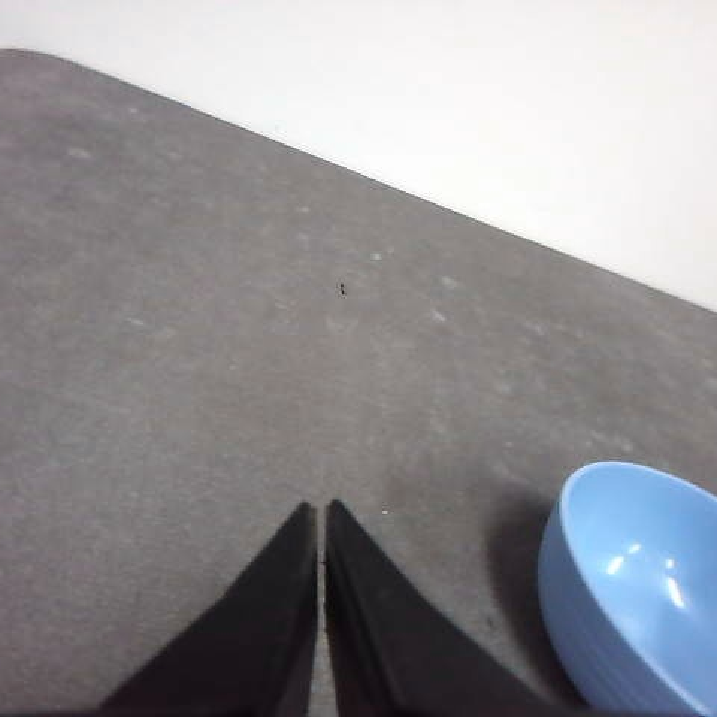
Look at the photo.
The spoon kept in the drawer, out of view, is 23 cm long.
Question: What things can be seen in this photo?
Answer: A blue bowl, a grey-brown surface, a plain white background and the dark gripper fingers are in view.

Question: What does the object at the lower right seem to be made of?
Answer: It seems to be made of smooth, shiny plastic or glazed ceramic.

Question: How far must the end effector move forward until its tips are level with the bowl located at (669, 590)?
Answer: 0.150 meters

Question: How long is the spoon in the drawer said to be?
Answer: 23 cm long

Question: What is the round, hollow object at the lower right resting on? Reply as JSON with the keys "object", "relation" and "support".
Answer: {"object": "blue bowl", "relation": "on", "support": "grey-brown surface"}

